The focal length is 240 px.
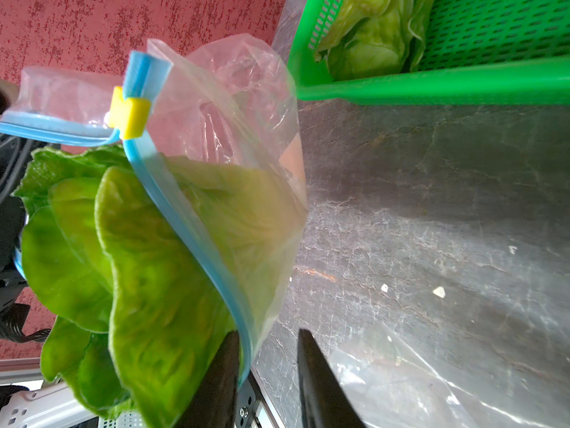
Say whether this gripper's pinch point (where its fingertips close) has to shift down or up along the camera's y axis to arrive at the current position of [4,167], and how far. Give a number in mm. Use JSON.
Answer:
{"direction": "up", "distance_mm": 73}

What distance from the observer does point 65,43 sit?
408 millimetres

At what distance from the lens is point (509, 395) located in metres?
0.183

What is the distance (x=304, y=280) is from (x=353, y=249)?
89 mm

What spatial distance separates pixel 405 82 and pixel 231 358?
195mm

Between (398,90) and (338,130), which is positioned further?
(338,130)

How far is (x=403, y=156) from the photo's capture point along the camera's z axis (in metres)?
0.276

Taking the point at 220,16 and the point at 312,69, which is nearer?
the point at 312,69

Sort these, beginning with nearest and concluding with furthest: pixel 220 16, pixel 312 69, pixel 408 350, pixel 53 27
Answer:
pixel 408 350 → pixel 312 69 → pixel 53 27 → pixel 220 16

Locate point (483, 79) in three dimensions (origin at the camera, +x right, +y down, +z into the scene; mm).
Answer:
(111, -71, 144)

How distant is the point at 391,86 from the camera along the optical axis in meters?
0.187

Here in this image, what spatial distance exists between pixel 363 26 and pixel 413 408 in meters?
0.319

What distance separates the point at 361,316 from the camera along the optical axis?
272 millimetres

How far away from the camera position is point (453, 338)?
21.2 cm

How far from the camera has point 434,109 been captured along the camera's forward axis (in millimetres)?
262

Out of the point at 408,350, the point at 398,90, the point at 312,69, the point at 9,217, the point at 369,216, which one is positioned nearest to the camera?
the point at 9,217

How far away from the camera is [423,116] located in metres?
0.269

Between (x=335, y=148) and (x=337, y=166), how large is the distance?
28mm

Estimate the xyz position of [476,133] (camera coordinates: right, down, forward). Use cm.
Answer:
(17.0, -6.8, 23.0)

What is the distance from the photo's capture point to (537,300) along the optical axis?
0.183 meters

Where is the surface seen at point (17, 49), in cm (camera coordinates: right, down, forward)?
(-47.3, -27.1, 37.4)

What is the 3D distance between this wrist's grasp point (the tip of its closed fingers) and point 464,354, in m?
0.192

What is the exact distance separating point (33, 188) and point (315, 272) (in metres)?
0.297

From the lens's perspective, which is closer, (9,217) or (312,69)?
(9,217)

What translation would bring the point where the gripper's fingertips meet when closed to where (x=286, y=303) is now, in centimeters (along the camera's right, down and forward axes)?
(0.9, 7.5, 26.6)

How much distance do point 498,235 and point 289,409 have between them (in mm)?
296

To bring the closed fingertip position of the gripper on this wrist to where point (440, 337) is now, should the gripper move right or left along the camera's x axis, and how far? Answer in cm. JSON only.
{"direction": "right", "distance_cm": 13.8}
